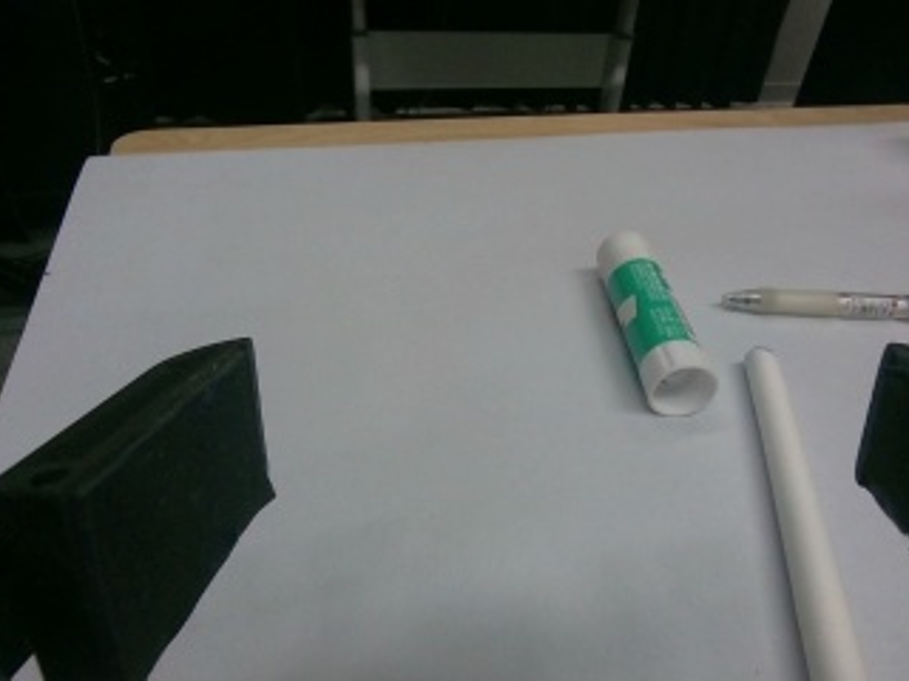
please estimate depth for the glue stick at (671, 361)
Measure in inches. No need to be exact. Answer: Estimated at 8 inches.
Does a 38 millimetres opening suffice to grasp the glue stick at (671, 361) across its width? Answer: Yes
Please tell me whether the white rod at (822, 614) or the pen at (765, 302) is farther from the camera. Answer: Farther: the pen
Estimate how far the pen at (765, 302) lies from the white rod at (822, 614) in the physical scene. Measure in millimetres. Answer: 154 millimetres
